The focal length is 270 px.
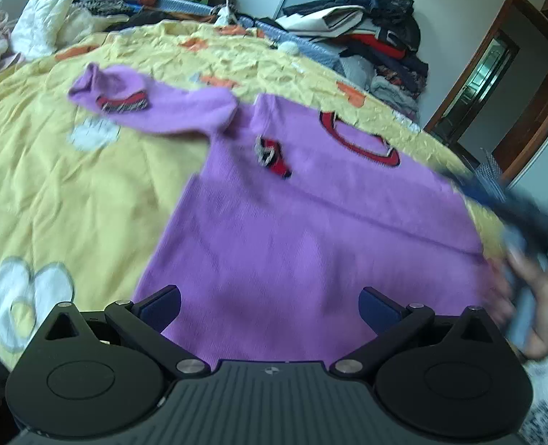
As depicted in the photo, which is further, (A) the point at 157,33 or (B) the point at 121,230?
(A) the point at 157,33

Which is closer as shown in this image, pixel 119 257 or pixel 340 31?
pixel 119 257

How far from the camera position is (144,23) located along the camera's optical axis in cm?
52.5

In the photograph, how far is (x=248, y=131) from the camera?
327mm

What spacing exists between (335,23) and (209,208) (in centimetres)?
188.7

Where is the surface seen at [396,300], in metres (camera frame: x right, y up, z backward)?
(0.119, -0.075, -0.235)

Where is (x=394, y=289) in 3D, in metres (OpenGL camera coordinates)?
(0.118, -0.066, -0.240)

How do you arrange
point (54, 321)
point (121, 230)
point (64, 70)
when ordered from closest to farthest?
point (54, 321) → point (121, 230) → point (64, 70)

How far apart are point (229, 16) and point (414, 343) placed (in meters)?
0.980

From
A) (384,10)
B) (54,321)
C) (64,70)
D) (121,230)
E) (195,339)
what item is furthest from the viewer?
(384,10)

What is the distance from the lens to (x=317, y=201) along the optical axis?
0.295 m

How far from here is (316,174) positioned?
32.7 cm

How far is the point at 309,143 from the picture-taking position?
36.8 centimetres

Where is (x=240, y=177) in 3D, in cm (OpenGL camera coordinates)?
(-3.1, 4.2, -24.6)

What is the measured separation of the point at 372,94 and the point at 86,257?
215.4 cm

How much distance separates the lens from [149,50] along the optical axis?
1.322ft

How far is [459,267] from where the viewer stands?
325 mm

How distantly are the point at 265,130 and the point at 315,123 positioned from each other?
0.112m

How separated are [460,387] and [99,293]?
20.7 cm

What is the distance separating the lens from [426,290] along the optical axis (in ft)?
0.824

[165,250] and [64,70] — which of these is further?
[64,70]

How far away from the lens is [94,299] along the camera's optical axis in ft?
0.511

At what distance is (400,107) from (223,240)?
7.082ft
